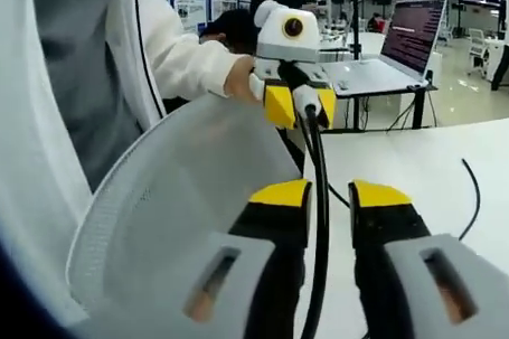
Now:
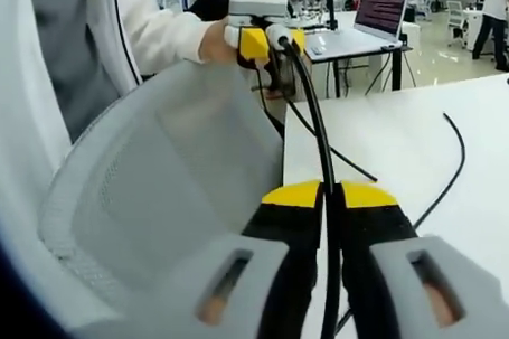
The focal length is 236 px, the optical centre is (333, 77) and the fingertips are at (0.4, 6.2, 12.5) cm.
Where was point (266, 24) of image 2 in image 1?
[295, 77]
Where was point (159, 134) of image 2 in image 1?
[181, 173]
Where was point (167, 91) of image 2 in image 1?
[189, 127]
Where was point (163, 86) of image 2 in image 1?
[186, 123]
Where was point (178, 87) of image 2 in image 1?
[201, 124]
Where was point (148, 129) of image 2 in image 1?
[169, 167]
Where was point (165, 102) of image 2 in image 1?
[186, 138]
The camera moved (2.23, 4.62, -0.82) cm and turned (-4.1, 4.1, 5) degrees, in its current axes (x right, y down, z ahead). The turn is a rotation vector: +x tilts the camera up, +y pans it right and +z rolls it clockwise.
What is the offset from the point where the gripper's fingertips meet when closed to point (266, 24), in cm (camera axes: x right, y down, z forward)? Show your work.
Match in image 1: (295, 77)
Lens distortion: too large to triangulate
Depth by eye ~ 29.0 cm
Right of the camera ~ -8.6 cm
Down from the camera ~ -6.9 cm
Offset = (right, down, depth) - fingertips = (-8.6, -6.9, 29.0) - (0.4, 6.2, 12.5) = (-9.0, -13.1, 16.5) cm
Between the fingers? no
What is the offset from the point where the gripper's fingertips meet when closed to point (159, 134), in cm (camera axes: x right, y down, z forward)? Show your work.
Match in image 1: (181, 173)
Lens distortion: too large to triangulate
Depth by eye ~ 21.2 cm
Right of the camera ~ -20.1 cm
Down from the camera ~ 6.6 cm
Offset = (right, down, depth) - fingertips = (-20.1, 6.6, 21.2) - (0.4, 6.2, 12.5) = (-20.5, 0.4, 8.7) cm
Between the fingers? no
